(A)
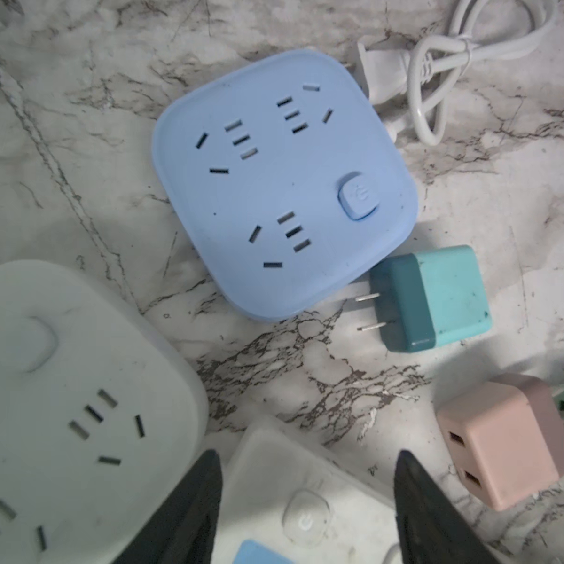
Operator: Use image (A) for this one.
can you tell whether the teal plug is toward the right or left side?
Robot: right
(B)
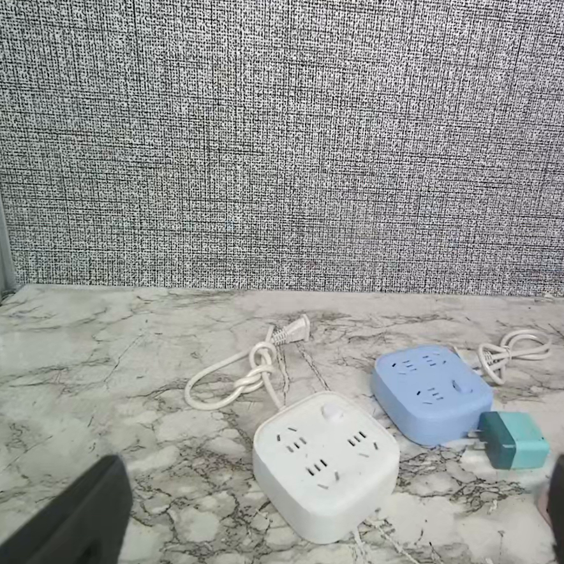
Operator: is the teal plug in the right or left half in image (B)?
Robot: right
